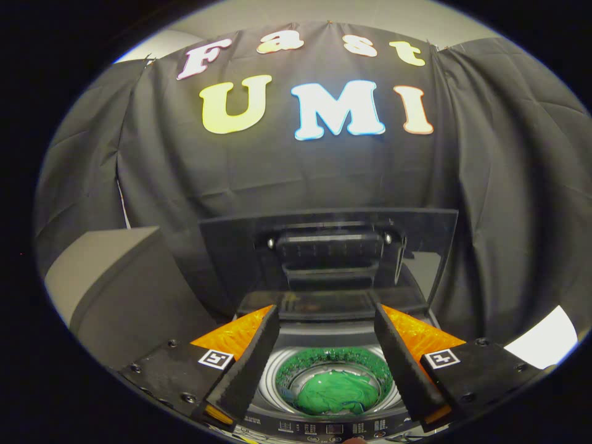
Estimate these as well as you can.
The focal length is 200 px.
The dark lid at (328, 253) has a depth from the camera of 25.5cm.
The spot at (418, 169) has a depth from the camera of 76.0cm.
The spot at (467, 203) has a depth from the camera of 59.8cm.
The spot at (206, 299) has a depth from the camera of 96.7cm.
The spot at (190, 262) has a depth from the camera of 89.8cm.
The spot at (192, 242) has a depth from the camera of 87.5cm.
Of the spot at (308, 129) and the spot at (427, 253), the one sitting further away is the spot at (308, 129).
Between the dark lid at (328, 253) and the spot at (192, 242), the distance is 82.8cm.
